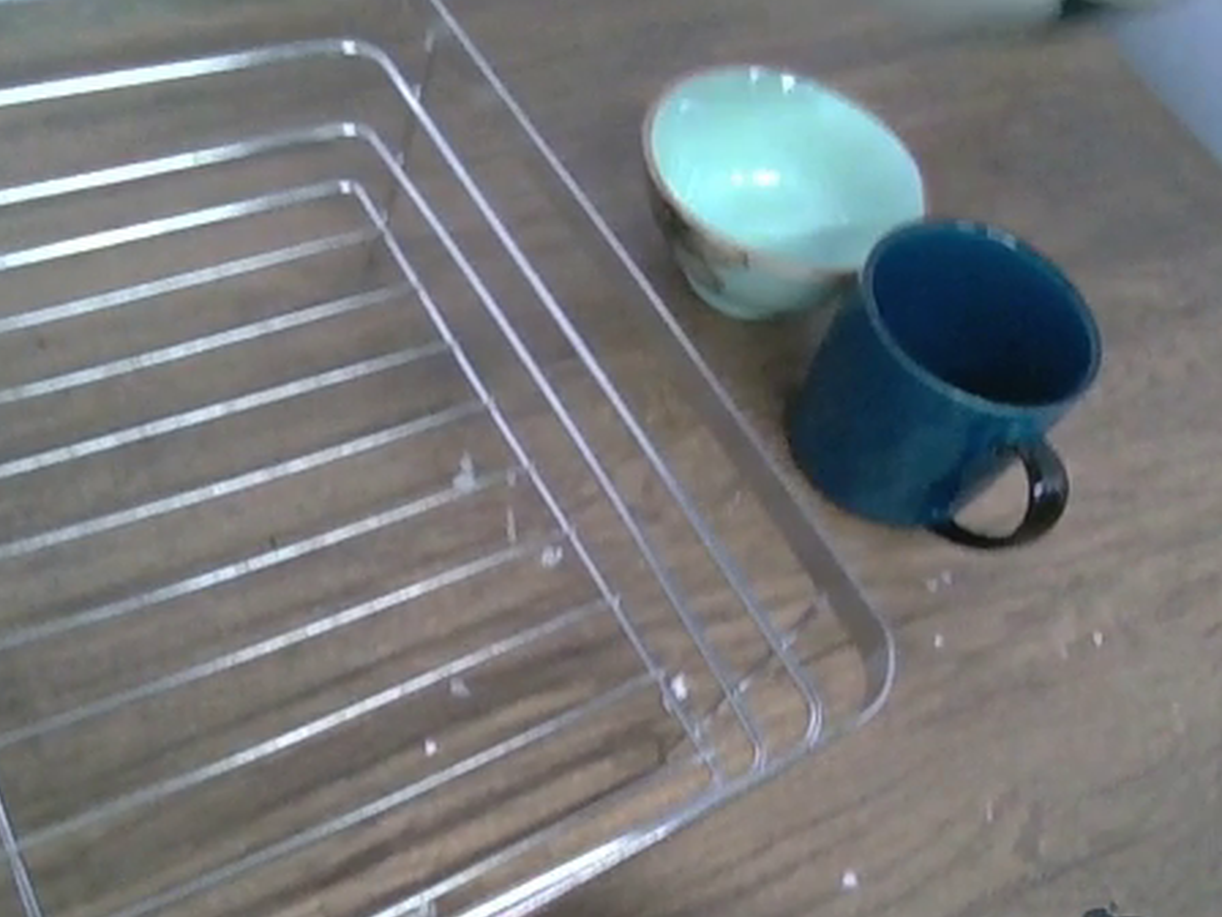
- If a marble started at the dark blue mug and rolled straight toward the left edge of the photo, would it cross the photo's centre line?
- yes
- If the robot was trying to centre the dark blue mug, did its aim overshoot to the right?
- no
